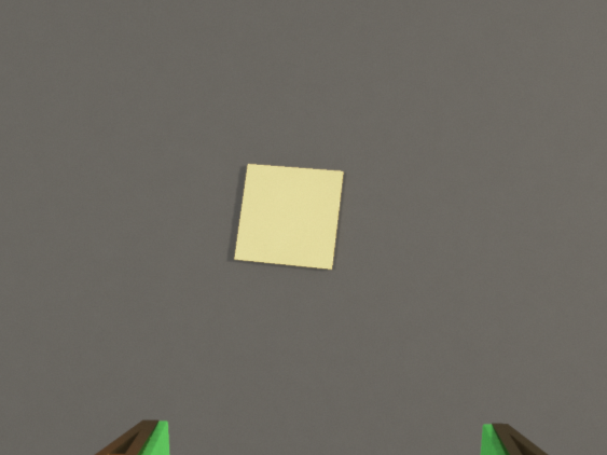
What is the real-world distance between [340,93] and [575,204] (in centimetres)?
15.2

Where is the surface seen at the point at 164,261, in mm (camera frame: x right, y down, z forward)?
(-84, 21, 387)

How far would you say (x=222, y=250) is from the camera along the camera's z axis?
381mm

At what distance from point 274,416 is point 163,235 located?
12.8 centimetres

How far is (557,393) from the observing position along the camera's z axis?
32.9cm

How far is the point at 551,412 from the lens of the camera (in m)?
0.328

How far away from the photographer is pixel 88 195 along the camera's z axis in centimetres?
40.5

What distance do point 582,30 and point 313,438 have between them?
283mm

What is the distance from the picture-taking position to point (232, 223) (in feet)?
1.255

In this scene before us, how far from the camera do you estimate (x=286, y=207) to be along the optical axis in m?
0.375

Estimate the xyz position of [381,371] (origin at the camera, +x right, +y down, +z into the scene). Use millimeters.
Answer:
(44, 81, 350)

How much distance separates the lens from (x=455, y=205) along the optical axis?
358 mm

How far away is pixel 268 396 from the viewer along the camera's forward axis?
360 mm

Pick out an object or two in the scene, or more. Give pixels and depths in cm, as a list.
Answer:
- tile (289, 216): 37.4 cm
